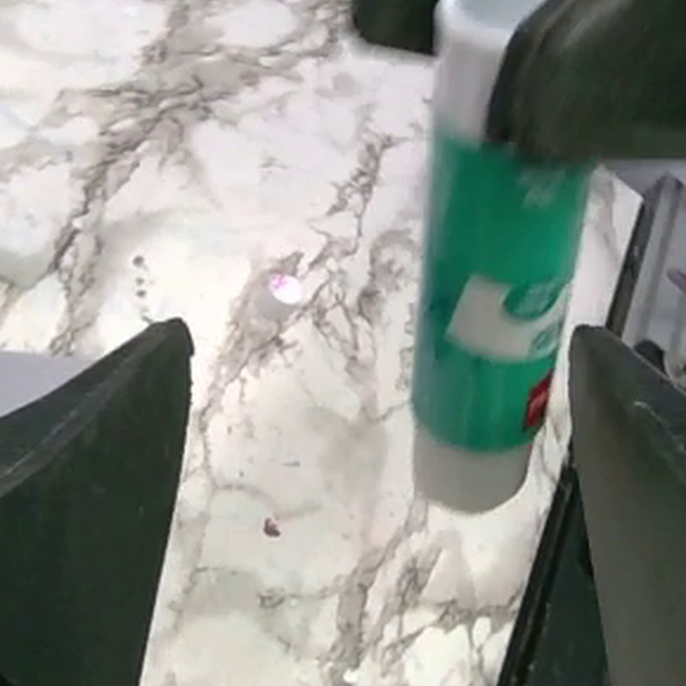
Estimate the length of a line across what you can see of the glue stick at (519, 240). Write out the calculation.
Real span ~ 1.7 cm
Opposite edges: (426, 234), (577, 244)
Span in pixels = sqrt((577 - 426)**2 + (244 - 234)**2) = 151 px
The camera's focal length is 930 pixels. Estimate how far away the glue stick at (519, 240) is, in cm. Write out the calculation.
Depth = focal length * real span / span in pixels = 930 * 1.7 / 151 = 10.5 cm
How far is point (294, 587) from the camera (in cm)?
43.8
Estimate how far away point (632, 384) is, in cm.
11.4
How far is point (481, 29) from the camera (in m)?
0.087
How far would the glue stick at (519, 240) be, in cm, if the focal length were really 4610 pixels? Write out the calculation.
Depth = focal length * real span / span in pixels = 4610 * 1.7 / 151 = 51.9 cm
